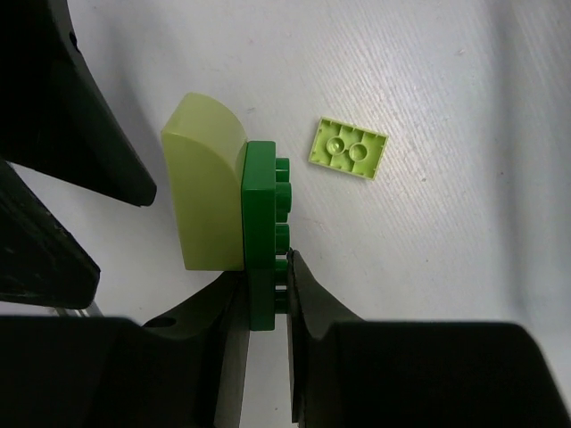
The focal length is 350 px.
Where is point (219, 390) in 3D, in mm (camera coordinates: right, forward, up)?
(-13, 66, -32)

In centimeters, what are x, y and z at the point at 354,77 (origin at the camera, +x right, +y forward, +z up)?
(4.9, 25.0, 10.2)

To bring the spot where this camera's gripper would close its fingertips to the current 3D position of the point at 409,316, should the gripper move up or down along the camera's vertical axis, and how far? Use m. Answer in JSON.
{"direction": "down", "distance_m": 0.060}

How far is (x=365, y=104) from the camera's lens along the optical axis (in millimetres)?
252

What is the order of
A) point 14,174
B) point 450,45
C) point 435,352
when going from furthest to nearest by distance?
point 450,45, point 14,174, point 435,352

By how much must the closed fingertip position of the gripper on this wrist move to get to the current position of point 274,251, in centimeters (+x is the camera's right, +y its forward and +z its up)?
(0.3, -4.0, 0.7)

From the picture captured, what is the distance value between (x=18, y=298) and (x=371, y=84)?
236mm

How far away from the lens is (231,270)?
11.6 centimetres

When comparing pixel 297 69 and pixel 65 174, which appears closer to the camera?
pixel 65 174

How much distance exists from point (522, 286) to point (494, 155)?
0.333 feet

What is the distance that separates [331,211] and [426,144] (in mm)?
84

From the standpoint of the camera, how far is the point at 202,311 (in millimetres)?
83

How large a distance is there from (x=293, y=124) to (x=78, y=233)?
204 millimetres

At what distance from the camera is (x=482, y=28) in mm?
234

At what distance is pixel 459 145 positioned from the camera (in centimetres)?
24.9

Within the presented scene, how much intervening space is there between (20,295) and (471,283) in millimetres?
275

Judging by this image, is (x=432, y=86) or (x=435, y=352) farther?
(x=432, y=86)

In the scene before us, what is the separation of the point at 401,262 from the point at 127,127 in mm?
240

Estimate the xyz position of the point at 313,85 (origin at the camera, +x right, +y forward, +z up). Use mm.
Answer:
(20, 254, 98)

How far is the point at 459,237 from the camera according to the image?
26.0 cm

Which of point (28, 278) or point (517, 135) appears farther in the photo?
point (517, 135)

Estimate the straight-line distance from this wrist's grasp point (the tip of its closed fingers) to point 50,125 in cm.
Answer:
11.9

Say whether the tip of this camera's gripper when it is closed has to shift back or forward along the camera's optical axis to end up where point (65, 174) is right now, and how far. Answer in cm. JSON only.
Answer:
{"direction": "forward", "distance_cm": 2.0}

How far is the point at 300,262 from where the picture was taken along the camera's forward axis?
0.128m

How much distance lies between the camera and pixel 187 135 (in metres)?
0.084

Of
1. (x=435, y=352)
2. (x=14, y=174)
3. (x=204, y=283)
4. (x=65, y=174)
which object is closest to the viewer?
(x=435, y=352)

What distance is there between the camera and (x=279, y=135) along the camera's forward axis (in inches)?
10.34
